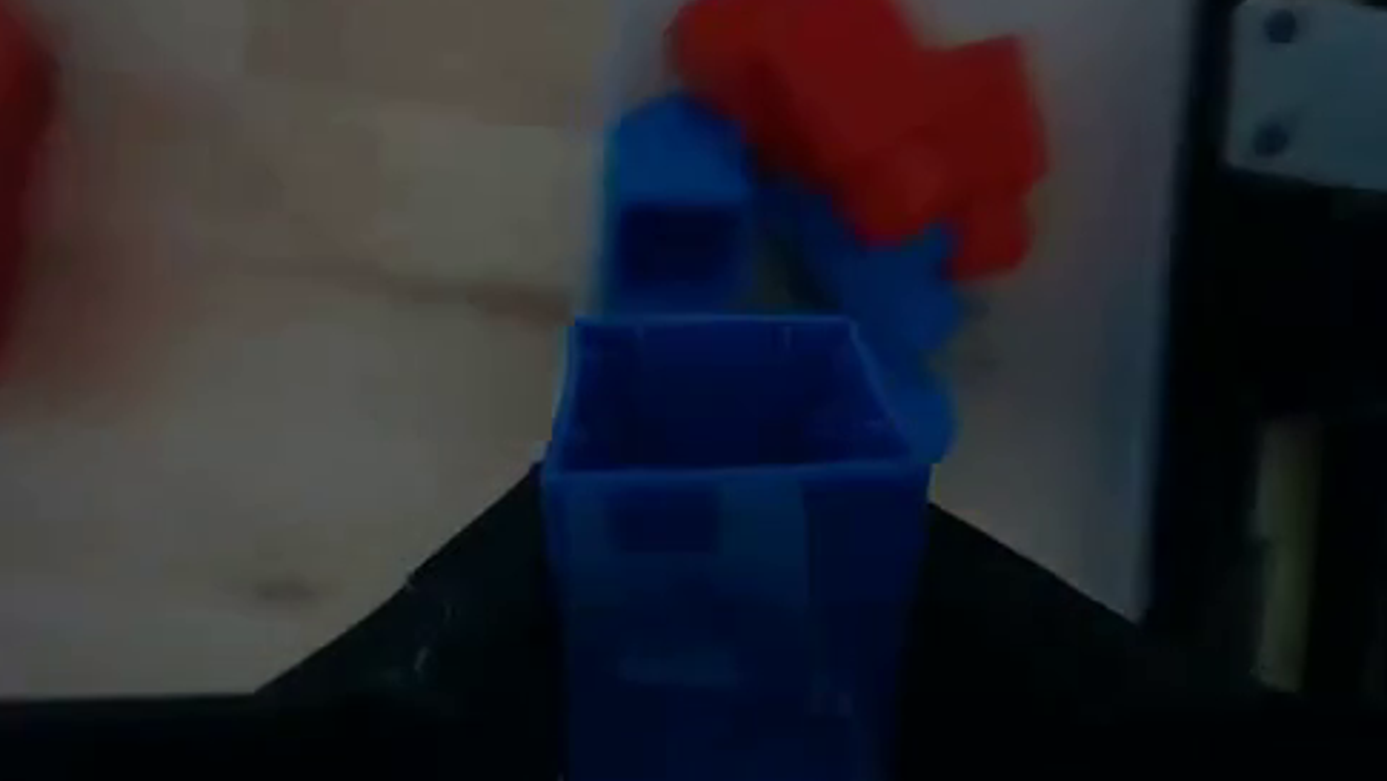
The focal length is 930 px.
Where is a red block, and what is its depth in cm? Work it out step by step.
Pixel: (993, 227)
Endpoints: (989, 201), (989, 276)
Span in pixels = 276 - 201 = 75 px
Real span ~ 1.9 cm
Distance from the camera = focal length * real span / span in pixels = 930 * 1.9 / 75 = 23.6 cm
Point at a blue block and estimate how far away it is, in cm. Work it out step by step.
Pixel: (673, 184)
Endpoints: (604, 204), (750, 204)
Span in pixels = 750 - 604 = 146 px
Real span ~ 3.3 cm
Distance from the camera = focal length * real span / span in pixels = 930 * 3.3 / 146 = 21.0 cm
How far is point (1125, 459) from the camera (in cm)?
26.4
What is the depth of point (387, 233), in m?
0.253
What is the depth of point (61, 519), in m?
0.244
